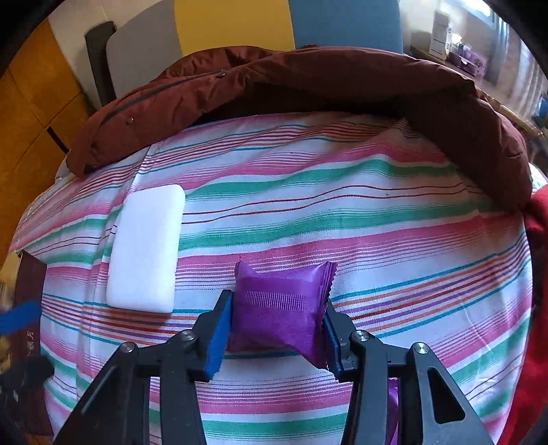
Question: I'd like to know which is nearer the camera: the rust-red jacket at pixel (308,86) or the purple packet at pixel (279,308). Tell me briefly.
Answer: It looks like the purple packet is nearer.

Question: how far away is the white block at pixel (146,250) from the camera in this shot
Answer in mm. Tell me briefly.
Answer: Close to 123 millimetres.

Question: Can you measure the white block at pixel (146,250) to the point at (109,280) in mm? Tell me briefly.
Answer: About 43 millimetres apart.

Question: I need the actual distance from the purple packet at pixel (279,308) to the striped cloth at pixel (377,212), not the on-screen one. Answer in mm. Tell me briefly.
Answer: Approximately 102 millimetres.

